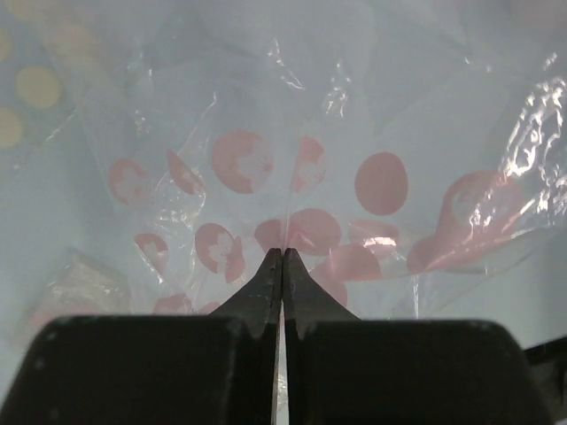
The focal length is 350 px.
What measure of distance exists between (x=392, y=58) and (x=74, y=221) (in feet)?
0.93

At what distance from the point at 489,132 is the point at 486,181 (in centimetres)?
4.4

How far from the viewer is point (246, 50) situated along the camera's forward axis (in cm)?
25.2

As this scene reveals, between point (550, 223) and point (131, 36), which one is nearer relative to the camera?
point (131, 36)

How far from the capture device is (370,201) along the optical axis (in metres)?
0.31

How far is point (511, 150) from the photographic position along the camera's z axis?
0.983ft

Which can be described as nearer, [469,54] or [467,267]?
[469,54]

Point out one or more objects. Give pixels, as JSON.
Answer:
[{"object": "crinkly film", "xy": [354, 106]}]

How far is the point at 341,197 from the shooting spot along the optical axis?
0.30 m

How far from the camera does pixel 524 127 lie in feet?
0.96

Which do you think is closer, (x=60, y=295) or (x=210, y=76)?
(x=210, y=76)

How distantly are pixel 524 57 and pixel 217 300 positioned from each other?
31.9 cm

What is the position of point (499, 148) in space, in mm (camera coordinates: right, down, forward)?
(191, -55, 299)

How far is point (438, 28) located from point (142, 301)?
327mm

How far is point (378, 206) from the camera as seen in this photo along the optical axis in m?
0.31

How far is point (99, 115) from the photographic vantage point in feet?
0.85

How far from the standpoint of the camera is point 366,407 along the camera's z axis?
29mm

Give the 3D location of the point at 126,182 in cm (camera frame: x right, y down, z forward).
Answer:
(-12.5, -2.3, 27.7)
